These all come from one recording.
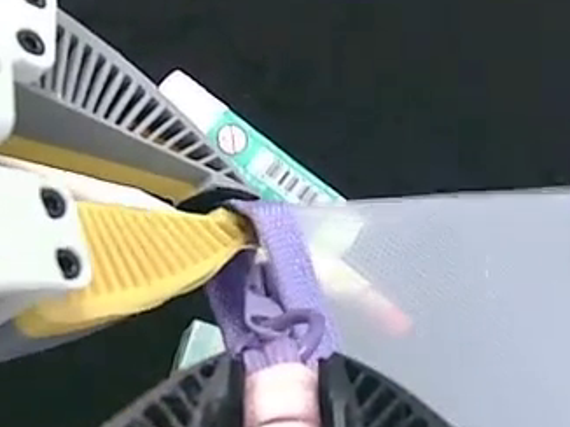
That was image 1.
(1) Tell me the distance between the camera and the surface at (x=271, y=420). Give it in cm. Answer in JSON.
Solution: {"answer_cm": 11.5}
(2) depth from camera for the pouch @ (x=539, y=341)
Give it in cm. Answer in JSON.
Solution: {"answer_cm": 25.2}
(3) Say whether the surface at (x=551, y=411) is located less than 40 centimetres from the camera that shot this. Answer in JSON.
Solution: {"answer": true}
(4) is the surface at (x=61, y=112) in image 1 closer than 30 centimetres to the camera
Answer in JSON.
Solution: {"answer": true}
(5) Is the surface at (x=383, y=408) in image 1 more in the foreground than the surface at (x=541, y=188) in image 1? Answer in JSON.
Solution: {"answer": true}
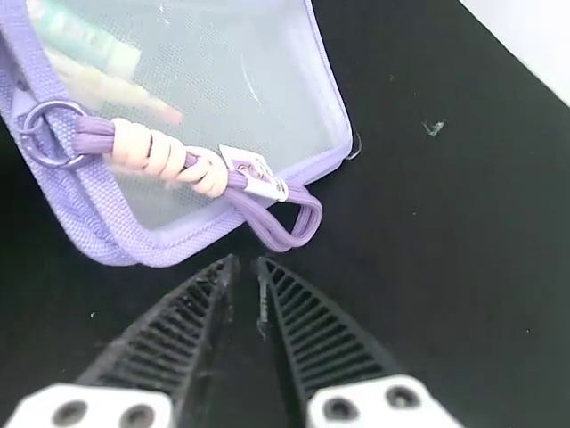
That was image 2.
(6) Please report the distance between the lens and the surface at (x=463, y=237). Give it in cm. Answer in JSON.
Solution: {"answer_cm": 32.1}
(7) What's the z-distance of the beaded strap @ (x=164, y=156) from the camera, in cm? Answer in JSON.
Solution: {"answer_cm": 14.6}
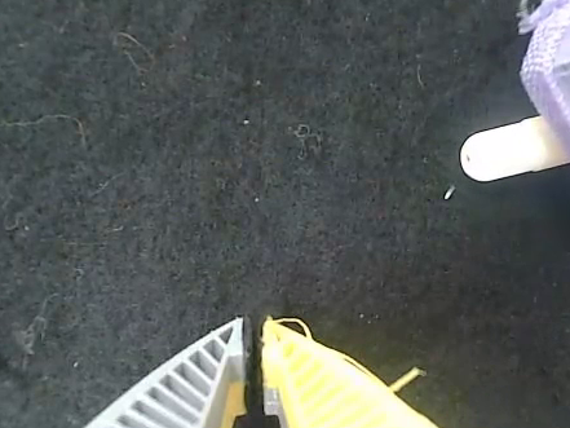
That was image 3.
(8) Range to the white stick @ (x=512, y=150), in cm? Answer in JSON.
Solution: {"answer_cm": 15.2}
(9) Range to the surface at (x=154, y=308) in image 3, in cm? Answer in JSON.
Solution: {"answer_cm": 16.0}
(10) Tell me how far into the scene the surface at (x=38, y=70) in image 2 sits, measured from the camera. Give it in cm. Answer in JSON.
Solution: {"answer_cm": 13.5}
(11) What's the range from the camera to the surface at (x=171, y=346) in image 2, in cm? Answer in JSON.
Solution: {"answer_cm": 8.9}
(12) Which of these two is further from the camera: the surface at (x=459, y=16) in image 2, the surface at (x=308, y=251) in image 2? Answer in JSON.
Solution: {"answer": "surface at (x=459, y=16) in image 2"}
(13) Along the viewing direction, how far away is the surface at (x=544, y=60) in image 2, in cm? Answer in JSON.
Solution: {"answer_cm": 41.7}
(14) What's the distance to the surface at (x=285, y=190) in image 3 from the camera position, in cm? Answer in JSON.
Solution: {"answer_cm": 16.0}
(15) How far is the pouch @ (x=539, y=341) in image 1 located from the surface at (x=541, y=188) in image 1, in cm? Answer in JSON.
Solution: {"answer_cm": 7.8}
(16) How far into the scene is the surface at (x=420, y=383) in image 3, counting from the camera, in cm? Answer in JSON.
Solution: {"answer_cm": 15.1}
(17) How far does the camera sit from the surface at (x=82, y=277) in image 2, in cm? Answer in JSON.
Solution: {"answer_cm": 19.5}
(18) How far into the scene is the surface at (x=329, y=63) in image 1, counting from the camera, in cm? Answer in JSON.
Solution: {"answer_cm": 30.0}
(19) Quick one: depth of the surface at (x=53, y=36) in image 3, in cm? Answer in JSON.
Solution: {"answer_cm": 16.8}
